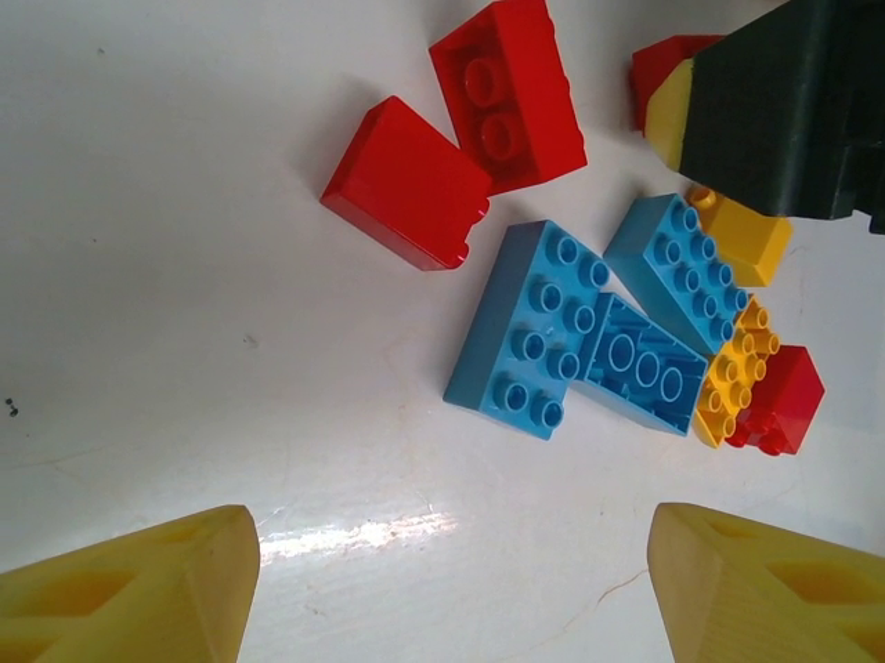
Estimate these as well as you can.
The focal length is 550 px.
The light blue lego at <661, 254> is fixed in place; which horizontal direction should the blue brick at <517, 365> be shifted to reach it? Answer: right
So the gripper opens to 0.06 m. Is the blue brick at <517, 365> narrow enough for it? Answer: yep
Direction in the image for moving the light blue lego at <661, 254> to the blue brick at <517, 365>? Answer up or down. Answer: down
